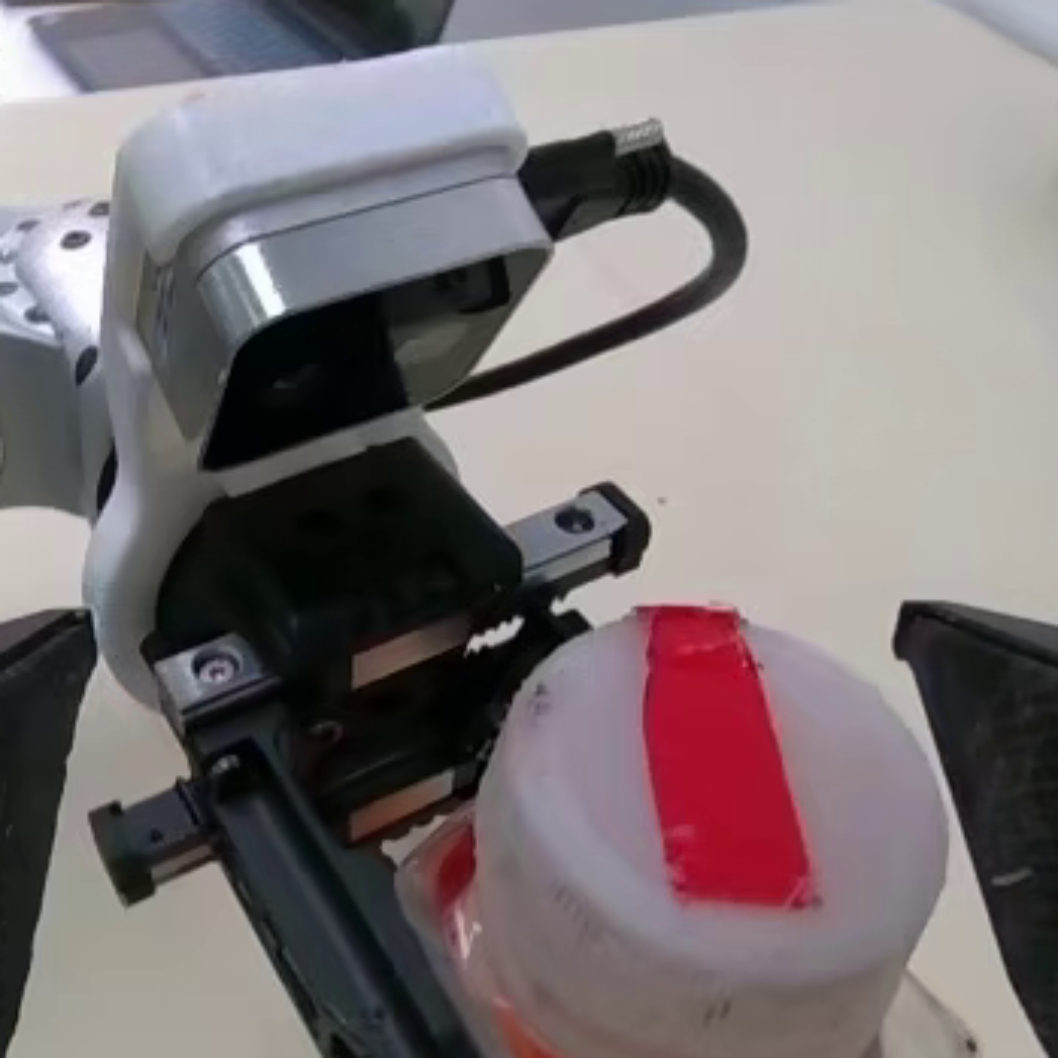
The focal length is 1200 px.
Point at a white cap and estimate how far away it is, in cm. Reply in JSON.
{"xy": [701, 980], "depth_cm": 9.2}
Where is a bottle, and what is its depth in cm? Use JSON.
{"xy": [674, 910], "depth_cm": 9.3}
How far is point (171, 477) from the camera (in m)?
0.166
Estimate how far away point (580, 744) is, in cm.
10.1
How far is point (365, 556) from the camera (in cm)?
16.5
